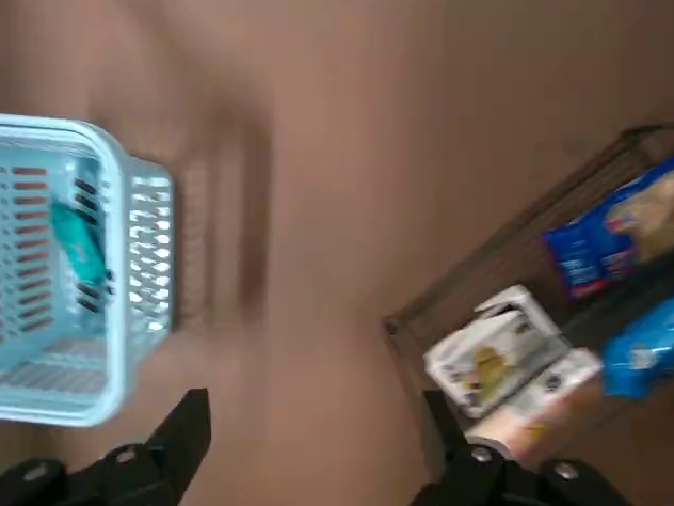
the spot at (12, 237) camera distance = 52.9 centimetres.
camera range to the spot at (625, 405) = 57.6 centimetres.
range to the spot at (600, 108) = 51.8 centimetres.
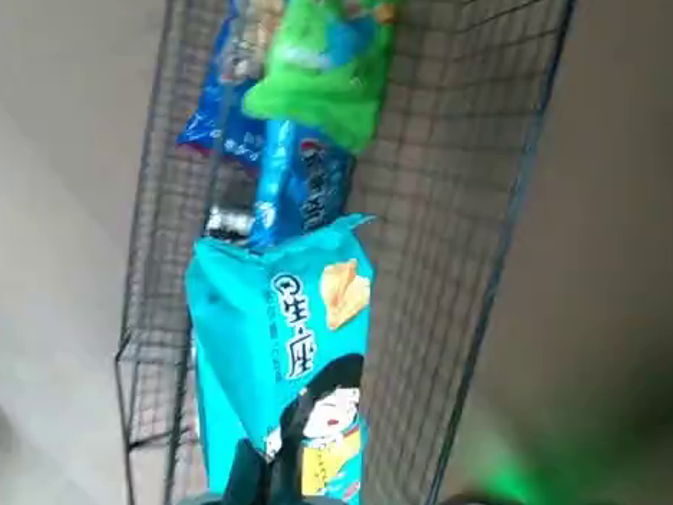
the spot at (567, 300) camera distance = 69.2 centimetres.
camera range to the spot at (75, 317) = 60.1 centimetres.
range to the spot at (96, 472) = 63.9 centimetres.
